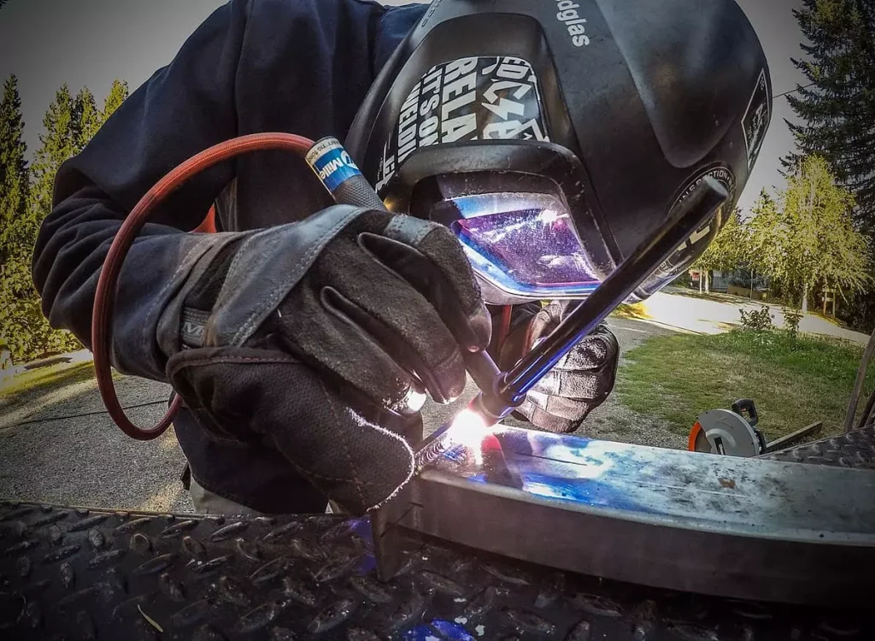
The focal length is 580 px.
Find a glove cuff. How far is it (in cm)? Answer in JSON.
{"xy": [196, 282], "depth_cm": 35.2}
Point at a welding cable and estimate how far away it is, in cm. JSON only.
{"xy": [128, 241], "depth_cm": 40.6}
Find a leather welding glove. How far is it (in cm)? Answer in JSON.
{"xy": [327, 343], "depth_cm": 31.0}
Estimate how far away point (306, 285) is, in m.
0.32
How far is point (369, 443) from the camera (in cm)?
32.3
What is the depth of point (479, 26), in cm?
50.7
